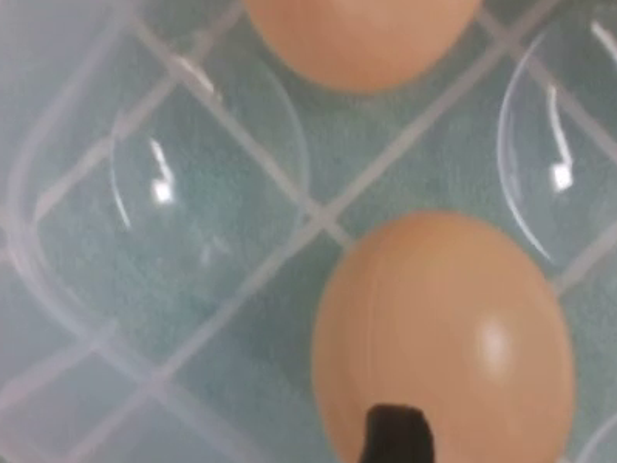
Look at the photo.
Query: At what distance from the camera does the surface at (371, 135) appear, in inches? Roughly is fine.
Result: 7 in.
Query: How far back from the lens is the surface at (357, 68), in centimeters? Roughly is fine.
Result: 13 cm.
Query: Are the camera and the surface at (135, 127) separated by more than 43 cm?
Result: No.
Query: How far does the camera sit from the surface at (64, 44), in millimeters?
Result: 174 mm.
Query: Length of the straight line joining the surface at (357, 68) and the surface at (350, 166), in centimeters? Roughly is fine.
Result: 4 cm.
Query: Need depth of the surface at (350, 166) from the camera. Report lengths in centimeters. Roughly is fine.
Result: 17 cm.
